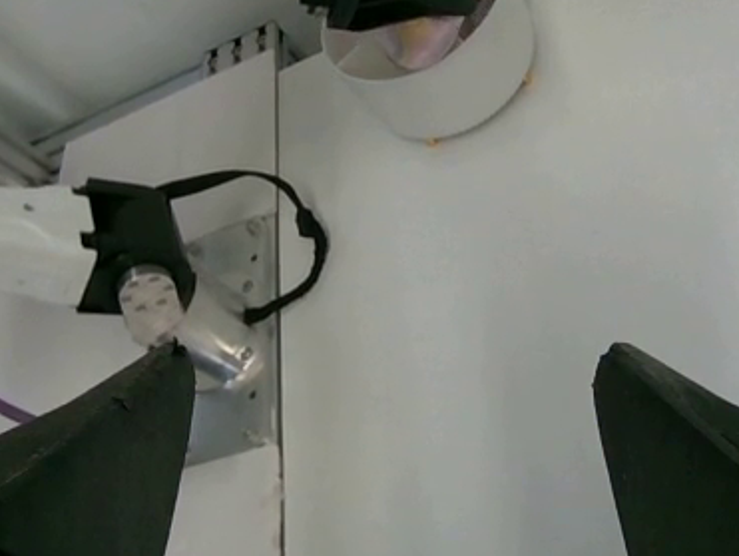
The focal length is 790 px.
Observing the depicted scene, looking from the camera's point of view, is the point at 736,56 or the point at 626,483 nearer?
the point at 626,483

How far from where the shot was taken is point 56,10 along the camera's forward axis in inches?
31.55

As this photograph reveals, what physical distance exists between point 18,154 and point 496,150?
1.789 ft

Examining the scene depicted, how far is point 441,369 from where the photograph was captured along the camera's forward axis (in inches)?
20.83

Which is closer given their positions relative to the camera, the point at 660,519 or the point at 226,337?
the point at 660,519

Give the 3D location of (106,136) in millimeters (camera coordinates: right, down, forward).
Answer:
(-278, -151, 839)

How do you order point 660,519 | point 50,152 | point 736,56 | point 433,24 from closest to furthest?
point 660,519, point 433,24, point 736,56, point 50,152

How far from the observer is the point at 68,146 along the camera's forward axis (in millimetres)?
865

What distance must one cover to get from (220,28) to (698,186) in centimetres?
53.3

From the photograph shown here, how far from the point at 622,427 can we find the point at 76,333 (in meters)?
0.665

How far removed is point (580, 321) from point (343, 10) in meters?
0.242

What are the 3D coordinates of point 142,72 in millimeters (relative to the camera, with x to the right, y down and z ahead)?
(-251, -228, 870)

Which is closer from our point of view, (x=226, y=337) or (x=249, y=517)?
(x=249, y=517)

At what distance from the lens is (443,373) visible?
0.528 meters

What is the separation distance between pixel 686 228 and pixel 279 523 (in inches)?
12.98

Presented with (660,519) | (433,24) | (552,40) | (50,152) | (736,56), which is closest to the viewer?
(660,519)

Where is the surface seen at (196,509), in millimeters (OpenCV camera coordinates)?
(-123, 165, 573)

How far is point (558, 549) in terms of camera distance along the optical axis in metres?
0.444

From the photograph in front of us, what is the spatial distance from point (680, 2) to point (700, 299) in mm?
243

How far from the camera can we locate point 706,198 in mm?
489

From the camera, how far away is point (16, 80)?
0.873 m

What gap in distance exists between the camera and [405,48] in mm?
494

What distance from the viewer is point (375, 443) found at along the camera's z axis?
530 mm
